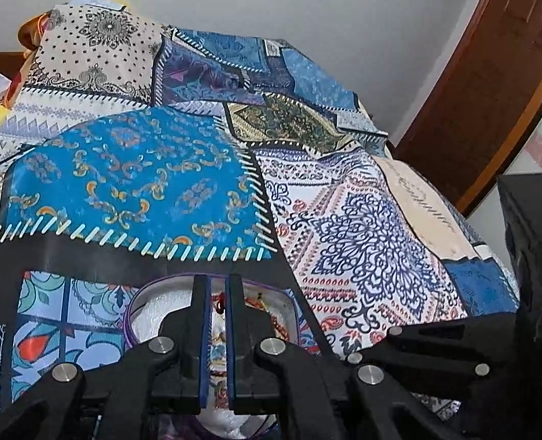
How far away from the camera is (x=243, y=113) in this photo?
44.4 centimetres

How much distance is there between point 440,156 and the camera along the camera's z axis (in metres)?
1.89

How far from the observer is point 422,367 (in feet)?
0.38

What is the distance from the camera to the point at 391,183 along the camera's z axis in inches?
16.30

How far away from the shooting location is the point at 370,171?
34.0cm

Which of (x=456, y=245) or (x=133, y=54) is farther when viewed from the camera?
(x=133, y=54)

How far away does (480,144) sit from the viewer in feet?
5.25

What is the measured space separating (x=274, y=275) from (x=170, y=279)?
95 millimetres

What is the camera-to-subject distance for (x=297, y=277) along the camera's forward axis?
247 millimetres

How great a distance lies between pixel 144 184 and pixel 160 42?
405 mm

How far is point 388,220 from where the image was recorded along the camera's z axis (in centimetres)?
28.0

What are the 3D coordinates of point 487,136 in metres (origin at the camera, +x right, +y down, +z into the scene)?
(1.353, -0.479, 1.541)

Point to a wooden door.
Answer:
(516, 45)

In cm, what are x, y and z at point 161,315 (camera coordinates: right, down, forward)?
(-5.9, 5.4, 16.1)

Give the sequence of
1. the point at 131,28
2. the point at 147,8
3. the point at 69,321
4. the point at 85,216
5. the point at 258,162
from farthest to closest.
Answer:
the point at 147,8 > the point at 131,28 > the point at 258,162 > the point at 85,216 > the point at 69,321

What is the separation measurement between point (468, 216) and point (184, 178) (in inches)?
54.73

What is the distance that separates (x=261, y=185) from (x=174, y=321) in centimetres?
22.1

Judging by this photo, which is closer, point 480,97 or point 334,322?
point 334,322
